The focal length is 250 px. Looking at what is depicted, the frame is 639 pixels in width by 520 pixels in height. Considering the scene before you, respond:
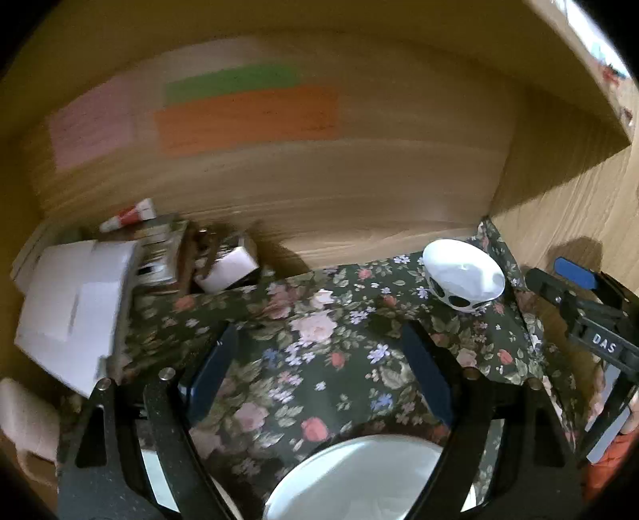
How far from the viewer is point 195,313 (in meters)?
0.23

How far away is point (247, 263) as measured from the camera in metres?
0.26

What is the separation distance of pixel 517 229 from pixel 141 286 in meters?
0.54

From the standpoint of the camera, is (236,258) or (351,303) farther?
(351,303)

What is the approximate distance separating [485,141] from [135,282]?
1.635 feet

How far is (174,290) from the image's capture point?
0.21m

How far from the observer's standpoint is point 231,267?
260mm

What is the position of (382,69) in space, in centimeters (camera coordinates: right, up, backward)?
(7.0, 21.1, -20.8)

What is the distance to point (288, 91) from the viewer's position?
21.2 centimetres

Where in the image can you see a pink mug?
(24, 420)

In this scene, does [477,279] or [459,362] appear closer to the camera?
[459,362]

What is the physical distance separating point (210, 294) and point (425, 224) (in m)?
0.34

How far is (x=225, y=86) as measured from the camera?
19.2 centimetres

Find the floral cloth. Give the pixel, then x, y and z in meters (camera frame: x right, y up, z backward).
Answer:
(359, 304), at (0.056, -0.066, -0.341)

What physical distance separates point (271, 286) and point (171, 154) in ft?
0.65

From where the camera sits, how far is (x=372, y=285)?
1.216ft

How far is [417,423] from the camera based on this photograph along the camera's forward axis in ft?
0.67

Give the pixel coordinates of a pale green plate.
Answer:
(359,476)

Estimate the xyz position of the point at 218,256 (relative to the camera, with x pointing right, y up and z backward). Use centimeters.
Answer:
(-11.2, 0.1, -25.4)
